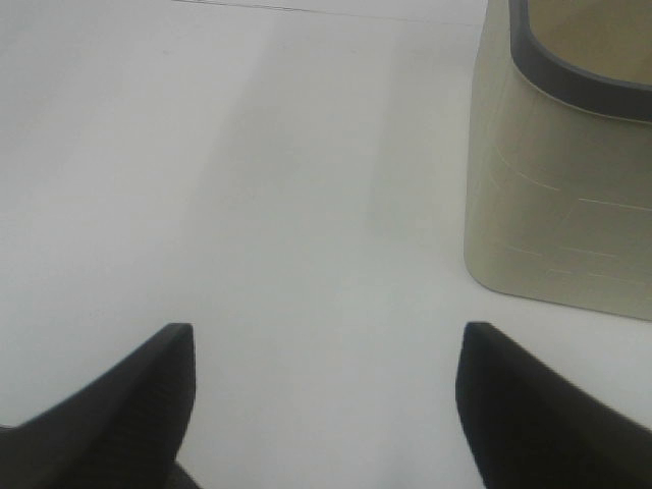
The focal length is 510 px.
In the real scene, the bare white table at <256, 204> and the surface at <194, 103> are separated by 6.5 in, point to point.
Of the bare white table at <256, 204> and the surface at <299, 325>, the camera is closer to the surface at <299, 325>.
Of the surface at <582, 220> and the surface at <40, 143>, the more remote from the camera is the surface at <40, 143>.
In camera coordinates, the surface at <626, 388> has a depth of 14.2 in.
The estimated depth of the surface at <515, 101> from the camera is 11.7 in.
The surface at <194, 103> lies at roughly 21.7 in from the camera.
